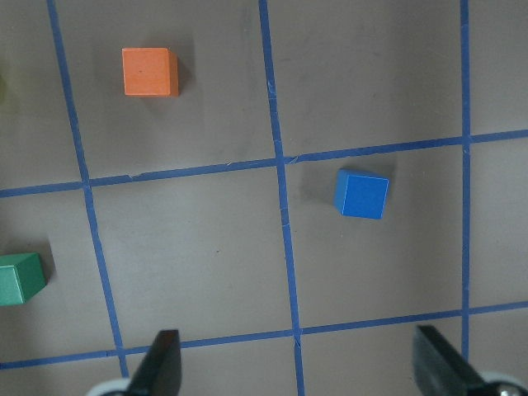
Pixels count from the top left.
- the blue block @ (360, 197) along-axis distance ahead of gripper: 11.6 inches
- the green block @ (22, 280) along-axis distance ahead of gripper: 11.7 inches
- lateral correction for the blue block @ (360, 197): right
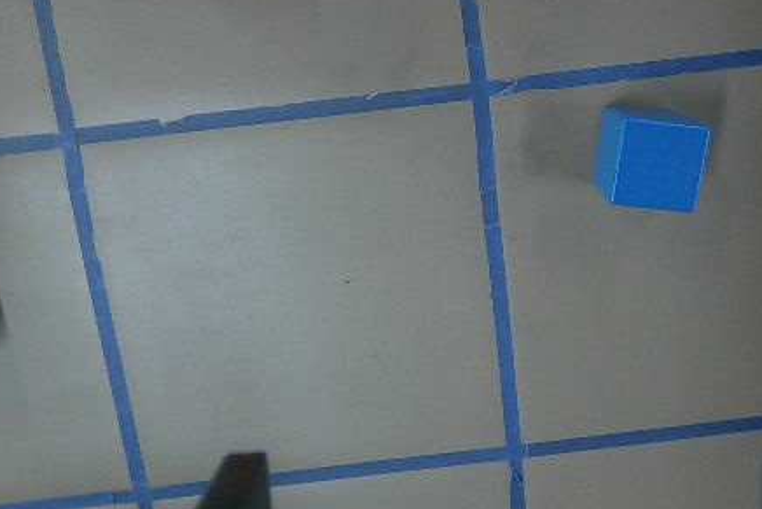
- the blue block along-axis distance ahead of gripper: 11.6 inches
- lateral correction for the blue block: right
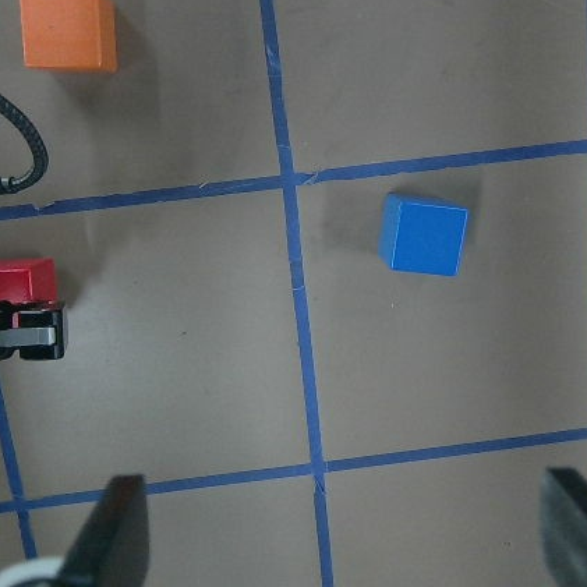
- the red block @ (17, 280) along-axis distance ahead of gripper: 11.3 inches
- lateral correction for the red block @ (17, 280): left
